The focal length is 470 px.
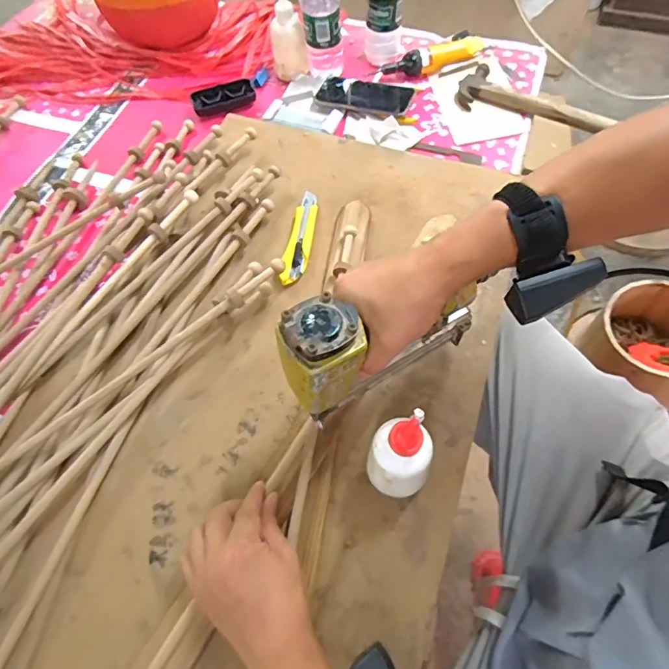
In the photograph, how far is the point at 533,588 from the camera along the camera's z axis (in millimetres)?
470

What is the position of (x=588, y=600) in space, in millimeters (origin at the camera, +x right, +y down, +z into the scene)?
(213, 223, 395)

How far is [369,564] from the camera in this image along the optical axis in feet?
1.531

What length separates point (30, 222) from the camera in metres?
0.695

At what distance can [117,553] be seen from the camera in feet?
1.564

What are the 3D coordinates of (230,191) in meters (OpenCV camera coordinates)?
(-0.143, -0.196, 0.647)

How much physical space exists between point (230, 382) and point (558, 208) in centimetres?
39.2

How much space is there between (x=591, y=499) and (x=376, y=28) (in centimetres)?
76.4

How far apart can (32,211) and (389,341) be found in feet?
2.052

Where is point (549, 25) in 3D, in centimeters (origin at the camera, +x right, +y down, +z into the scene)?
(74.5, -107.4, 163.2)

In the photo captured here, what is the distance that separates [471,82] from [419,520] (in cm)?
68.9

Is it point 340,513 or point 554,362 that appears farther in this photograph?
point 554,362

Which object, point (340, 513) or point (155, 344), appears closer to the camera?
point (340, 513)

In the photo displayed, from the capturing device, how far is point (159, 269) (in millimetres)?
626

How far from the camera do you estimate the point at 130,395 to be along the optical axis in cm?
54.5

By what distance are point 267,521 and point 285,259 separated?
0.331 metres

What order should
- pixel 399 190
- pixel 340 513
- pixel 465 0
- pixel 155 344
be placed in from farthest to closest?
pixel 465 0 > pixel 399 190 > pixel 155 344 > pixel 340 513

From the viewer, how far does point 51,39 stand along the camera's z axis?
0.876 metres

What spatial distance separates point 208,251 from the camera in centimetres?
64.4

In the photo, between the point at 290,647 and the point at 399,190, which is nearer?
the point at 290,647

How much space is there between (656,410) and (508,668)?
12.89 inches

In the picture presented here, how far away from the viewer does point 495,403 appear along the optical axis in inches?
23.18

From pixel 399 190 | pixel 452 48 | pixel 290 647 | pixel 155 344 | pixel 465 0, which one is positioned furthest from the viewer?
pixel 465 0
